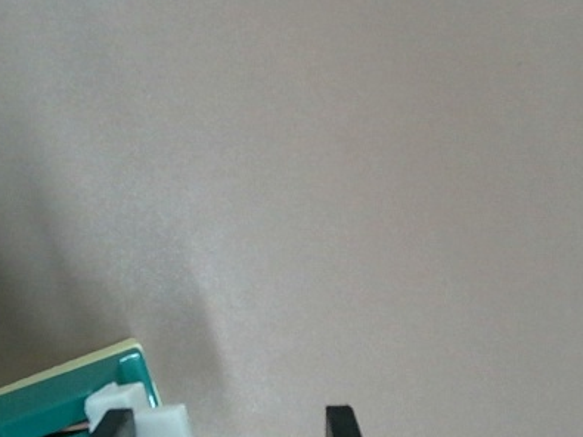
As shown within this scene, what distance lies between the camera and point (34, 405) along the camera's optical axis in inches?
6.46

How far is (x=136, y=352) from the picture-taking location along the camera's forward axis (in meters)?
0.193

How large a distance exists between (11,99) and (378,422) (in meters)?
0.200

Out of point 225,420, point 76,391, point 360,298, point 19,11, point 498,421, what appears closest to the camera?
point 76,391

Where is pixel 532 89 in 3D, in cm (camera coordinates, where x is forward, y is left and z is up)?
(29.4, -12.1, 6.5)

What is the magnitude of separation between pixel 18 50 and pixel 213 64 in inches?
2.87

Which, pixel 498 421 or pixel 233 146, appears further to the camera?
pixel 498 421

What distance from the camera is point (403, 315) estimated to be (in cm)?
26.0

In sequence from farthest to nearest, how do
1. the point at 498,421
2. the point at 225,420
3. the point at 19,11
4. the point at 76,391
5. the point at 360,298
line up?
the point at 498,421
the point at 360,298
the point at 225,420
the point at 19,11
the point at 76,391

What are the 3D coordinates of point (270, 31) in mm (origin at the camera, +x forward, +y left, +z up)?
(243, 9, 78)

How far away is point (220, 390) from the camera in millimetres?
226

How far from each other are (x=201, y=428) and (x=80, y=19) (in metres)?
0.164

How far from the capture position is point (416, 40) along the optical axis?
0.886 feet

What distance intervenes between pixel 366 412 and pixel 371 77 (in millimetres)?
149

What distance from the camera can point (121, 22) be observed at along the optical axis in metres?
0.219

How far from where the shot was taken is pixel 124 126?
0.218 meters

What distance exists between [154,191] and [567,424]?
0.781 ft

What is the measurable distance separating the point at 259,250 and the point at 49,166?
0.087m

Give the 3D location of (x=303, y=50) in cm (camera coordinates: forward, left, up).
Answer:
(24.8, -0.5, 7.2)

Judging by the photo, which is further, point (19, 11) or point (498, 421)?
point (498, 421)

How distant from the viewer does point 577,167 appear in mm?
303

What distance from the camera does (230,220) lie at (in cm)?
23.1

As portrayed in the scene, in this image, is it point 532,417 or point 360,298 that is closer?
point 360,298
